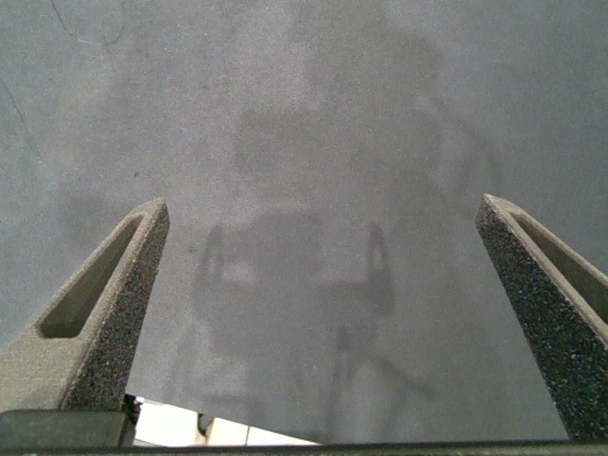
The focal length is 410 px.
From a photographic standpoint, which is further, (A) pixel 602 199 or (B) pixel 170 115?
(A) pixel 602 199

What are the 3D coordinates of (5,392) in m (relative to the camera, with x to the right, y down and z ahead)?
(-0.048, 0.027, 0.064)

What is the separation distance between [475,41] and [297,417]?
0.28 metres

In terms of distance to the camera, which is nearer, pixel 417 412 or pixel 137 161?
pixel 137 161

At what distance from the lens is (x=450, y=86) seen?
27.0cm

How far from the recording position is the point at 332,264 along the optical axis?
0.27 metres

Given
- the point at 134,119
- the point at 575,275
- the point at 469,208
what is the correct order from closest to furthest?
the point at 575,275 → the point at 134,119 → the point at 469,208

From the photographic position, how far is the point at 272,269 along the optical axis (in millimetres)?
268

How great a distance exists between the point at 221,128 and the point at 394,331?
6.89 inches

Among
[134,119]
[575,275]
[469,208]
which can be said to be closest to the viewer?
[575,275]

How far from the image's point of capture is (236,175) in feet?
0.86

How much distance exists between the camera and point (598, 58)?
0.28m

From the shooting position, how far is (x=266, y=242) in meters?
0.27

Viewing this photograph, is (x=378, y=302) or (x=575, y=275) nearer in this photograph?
(x=575, y=275)

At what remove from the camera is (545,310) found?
94mm

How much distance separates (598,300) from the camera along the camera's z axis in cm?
9.0

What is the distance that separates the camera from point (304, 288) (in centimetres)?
27.1

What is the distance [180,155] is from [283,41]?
97 millimetres

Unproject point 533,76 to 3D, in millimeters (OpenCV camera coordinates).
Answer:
(151, -100, 274)

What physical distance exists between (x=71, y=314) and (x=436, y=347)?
9.78 inches

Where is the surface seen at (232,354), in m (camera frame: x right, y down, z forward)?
(-0.048, 0.083, 0.270)

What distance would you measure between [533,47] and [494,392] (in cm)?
23.2
